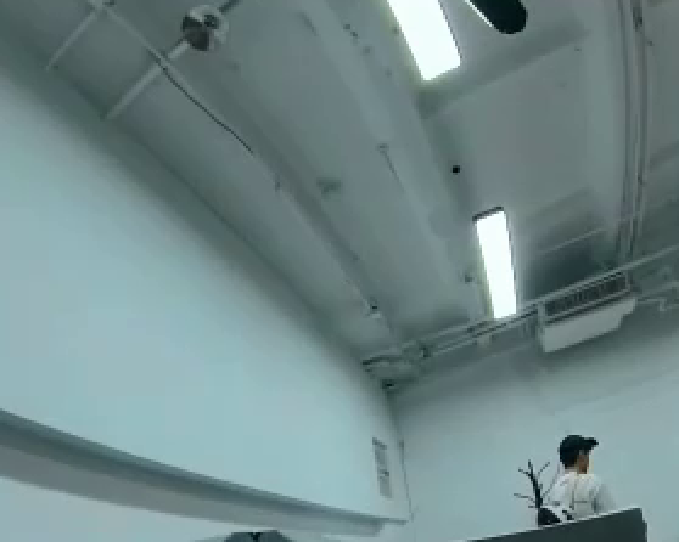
Find the distance between the spot at pixel (456, 470) and the camera. [centimetres] Answer: 379 centimetres
How far off is the spot at pixel (161, 176) from whoever took this picture in centimetres? Answer: 198 centimetres
Which is closest to the camera between the spot at pixel (485, 244) and the spot at pixel (208, 497)? Answer: the spot at pixel (208, 497)
Pick the nearer of the spot at pixel (3, 47) and the spot at pixel (88, 78). Answer: the spot at pixel (3, 47)
Based on this photo, what's the distance between the spot at pixel (485, 244) and the spot at pixel (456, 470) in centimetres? Answer: 270 centimetres
Give the depth of the spot at pixel (130, 445) relative to the camera. [centimetres] Answer: 102 centimetres
